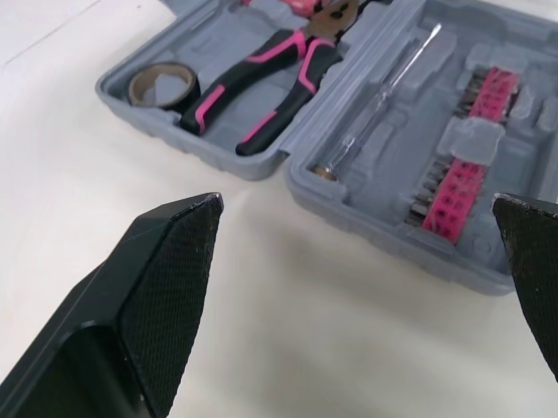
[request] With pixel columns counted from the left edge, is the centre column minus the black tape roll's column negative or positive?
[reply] positive
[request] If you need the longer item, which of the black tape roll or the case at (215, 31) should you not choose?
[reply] the black tape roll
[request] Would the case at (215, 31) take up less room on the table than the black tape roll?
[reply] no
